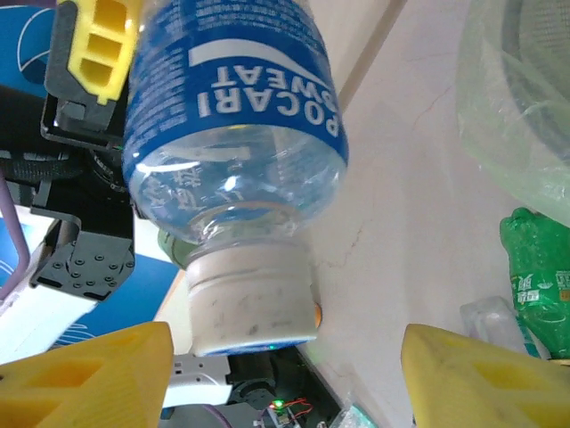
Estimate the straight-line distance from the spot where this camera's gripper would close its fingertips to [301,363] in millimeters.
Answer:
509

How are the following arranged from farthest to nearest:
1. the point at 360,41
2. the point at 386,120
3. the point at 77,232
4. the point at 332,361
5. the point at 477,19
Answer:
the point at 360,41 > the point at 386,120 > the point at 332,361 > the point at 77,232 > the point at 477,19

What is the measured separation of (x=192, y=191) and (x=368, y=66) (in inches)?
28.18

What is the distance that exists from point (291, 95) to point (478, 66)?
0.137m

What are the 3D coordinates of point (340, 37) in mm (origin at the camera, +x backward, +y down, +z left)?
(-717, -365, -118)

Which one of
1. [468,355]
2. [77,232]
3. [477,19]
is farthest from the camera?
[77,232]

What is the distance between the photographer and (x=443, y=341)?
0.080 meters

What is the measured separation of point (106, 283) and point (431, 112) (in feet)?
1.655

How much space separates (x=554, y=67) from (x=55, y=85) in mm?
246

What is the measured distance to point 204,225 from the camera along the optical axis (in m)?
0.081

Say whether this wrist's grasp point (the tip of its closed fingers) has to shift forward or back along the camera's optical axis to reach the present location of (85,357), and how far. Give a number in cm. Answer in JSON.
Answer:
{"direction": "back", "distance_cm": 2.3}

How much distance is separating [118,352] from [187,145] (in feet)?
0.148

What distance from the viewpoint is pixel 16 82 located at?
0.506m

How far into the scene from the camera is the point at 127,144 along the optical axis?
83mm

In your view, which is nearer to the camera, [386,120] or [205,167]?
[205,167]

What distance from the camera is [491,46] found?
0.163 metres

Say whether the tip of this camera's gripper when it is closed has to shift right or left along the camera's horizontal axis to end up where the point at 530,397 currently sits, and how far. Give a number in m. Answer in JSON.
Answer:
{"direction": "right", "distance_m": 0.041}

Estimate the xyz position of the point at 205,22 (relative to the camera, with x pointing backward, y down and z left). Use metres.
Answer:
(-0.081, -0.045, 0.018)

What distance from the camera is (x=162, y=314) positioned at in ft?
2.505

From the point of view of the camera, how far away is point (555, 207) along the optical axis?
146mm

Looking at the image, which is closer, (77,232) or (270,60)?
(270,60)

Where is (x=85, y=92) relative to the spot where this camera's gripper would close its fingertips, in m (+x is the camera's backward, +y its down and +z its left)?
(-0.044, -0.082, 0.080)

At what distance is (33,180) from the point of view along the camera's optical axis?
22.0 centimetres

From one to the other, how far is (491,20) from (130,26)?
0.167 meters

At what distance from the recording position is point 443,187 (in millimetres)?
484

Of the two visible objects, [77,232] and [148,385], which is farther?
[77,232]

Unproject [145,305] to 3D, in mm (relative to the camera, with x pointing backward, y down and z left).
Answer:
(-749, 196, 296)
